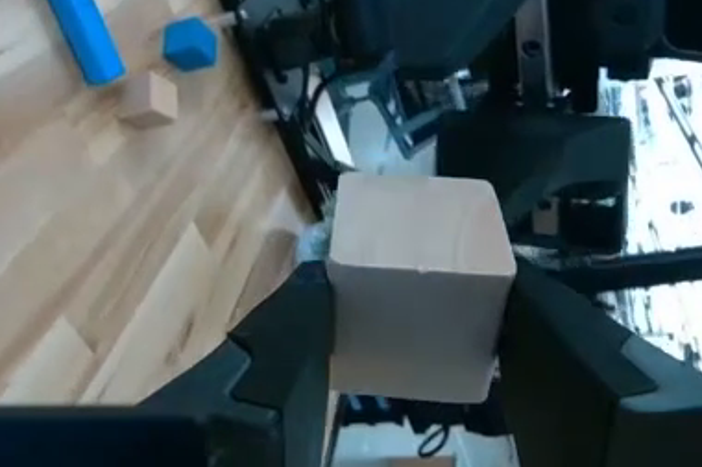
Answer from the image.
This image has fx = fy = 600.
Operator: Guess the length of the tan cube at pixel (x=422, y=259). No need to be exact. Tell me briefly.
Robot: Roughly 41 mm.
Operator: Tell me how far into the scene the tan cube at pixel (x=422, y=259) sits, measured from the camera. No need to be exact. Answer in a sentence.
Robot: Its depth is about 98 mm.
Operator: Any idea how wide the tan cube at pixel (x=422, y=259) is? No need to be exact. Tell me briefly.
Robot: The tan cube at pixel (x=422, y=259): about 28 mm.
